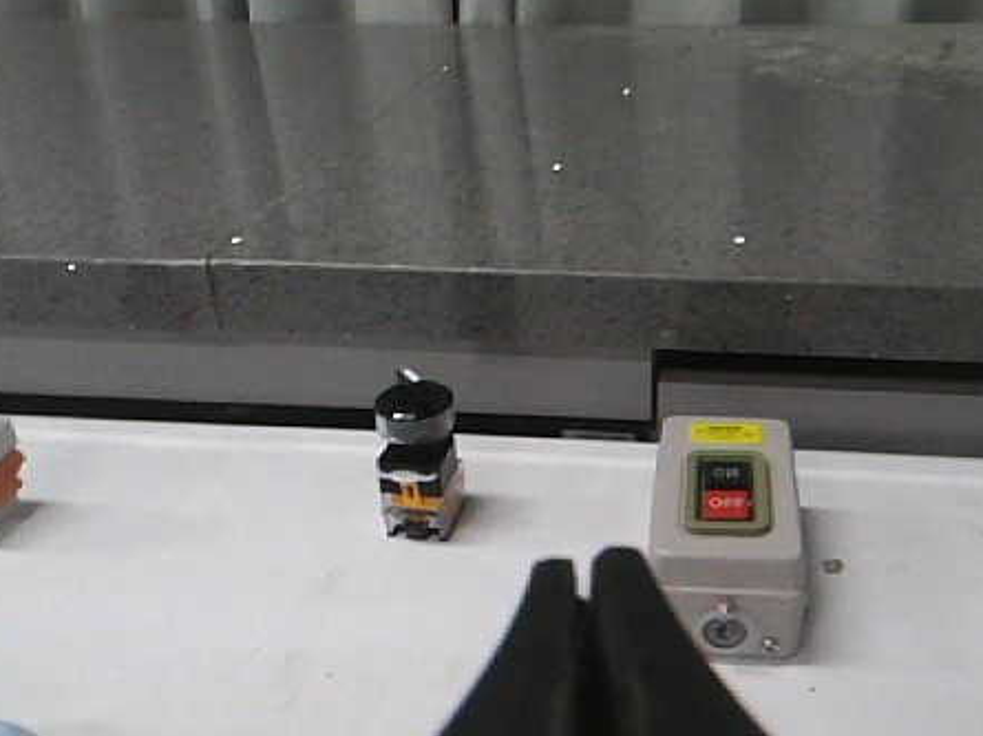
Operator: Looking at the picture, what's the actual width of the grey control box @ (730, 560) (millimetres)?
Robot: 57 millimetres
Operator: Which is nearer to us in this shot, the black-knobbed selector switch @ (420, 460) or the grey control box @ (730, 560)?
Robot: the grey control box
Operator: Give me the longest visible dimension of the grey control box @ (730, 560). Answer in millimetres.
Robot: 104 millimetres
